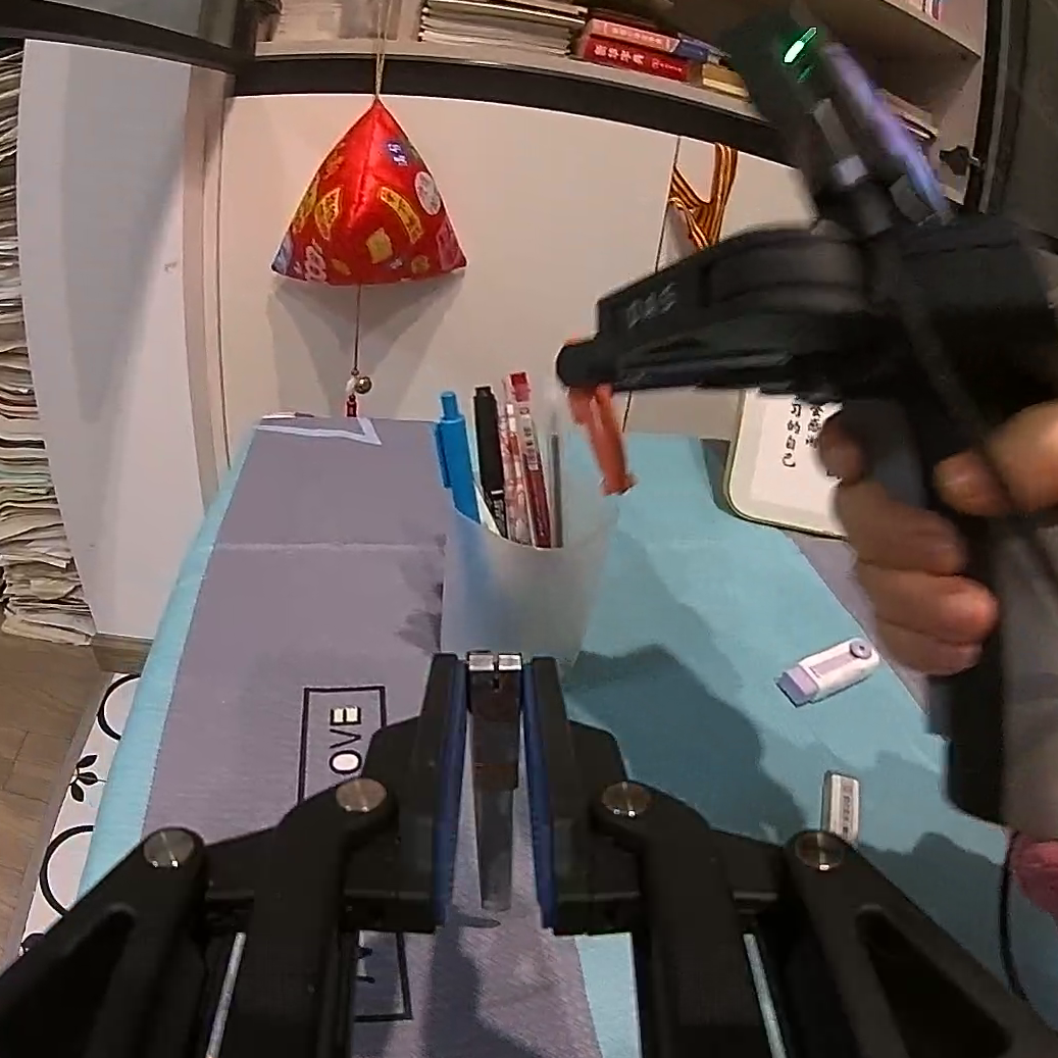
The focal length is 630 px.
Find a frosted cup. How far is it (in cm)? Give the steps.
Pixel: (507, 594)
Endpoints: (446, 557), (600, 574)
Apparent size = sqrt((600 - 446)^2 + (574 - 557)^2) = 155 px
True size ≈ 6.8 cm
Distance from the camera = focal length * true size / apparent size = 630 * 6.8 / 155 = 27.6 cm
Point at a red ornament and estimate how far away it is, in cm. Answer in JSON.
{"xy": [371, 221], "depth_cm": 49.7}
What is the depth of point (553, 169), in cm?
62.4
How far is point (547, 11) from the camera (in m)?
0.56
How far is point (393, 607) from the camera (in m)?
0.34
